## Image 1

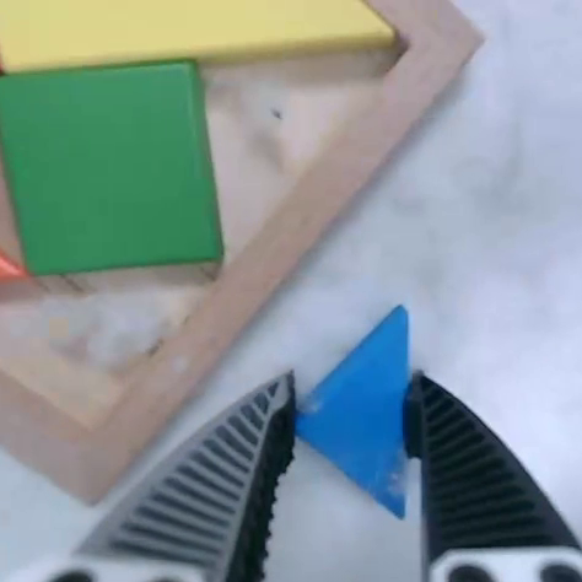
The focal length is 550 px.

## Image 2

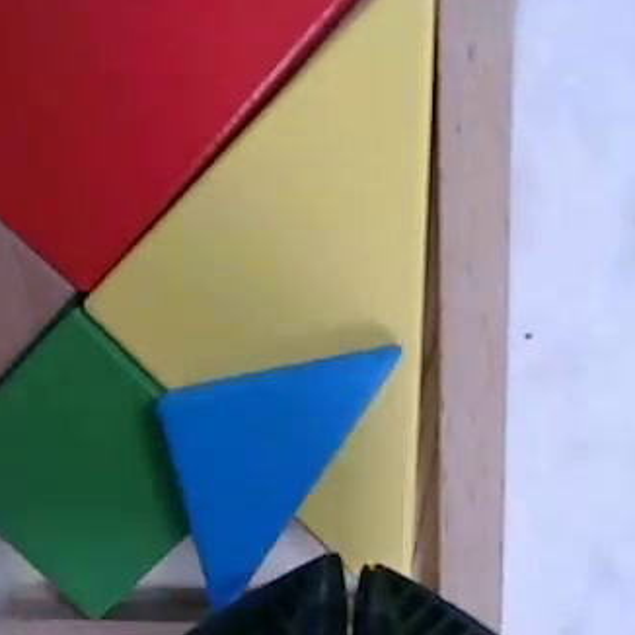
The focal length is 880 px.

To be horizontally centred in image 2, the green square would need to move right.
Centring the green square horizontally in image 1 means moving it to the right.
